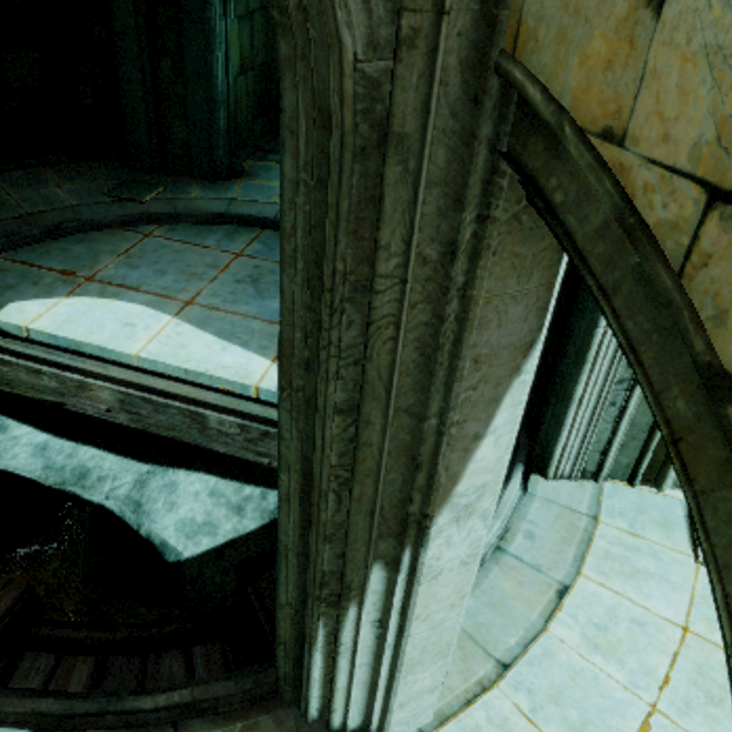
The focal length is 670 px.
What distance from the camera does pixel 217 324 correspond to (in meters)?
9.01

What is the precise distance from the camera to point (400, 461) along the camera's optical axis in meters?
3.30

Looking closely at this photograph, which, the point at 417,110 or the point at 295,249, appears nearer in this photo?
the point at 417,110

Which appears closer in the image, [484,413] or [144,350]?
[484,413]

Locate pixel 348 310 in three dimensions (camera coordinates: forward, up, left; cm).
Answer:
(284, 24, 8)

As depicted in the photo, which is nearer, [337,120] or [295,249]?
[337,120]

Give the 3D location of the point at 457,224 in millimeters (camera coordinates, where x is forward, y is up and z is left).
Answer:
(2511, 533, -340)

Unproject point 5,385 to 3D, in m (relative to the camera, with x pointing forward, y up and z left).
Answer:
(8.67, -0.25, 4.70)

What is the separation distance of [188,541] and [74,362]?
8.86 ft

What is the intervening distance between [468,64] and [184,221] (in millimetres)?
9899

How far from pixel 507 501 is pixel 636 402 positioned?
5.13 ft

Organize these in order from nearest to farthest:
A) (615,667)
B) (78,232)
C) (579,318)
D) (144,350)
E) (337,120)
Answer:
(337,120) → (615,667) → (579,318) → (144,350) → (78,232)

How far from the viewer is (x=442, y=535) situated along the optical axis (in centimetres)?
353

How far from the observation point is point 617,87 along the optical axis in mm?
1810

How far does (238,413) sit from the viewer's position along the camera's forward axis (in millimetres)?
7875

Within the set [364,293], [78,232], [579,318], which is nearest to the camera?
[364,293]

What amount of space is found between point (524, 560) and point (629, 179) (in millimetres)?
5004

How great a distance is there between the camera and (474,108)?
2272 mm

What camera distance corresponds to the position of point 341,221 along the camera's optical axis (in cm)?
257

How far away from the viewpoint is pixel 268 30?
45.3 ft

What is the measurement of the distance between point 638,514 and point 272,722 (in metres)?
4.07

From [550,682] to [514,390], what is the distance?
3319 millimetres

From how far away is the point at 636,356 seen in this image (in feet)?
6.59
